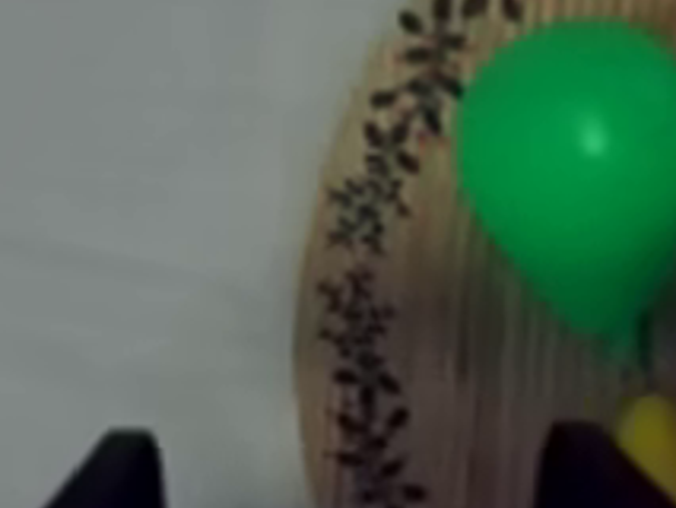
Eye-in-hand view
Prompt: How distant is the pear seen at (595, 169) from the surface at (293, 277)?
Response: 0.126 meters

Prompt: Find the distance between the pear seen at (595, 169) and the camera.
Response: 0.305 meters

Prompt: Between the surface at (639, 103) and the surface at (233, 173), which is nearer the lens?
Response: The surface at (639, 103)

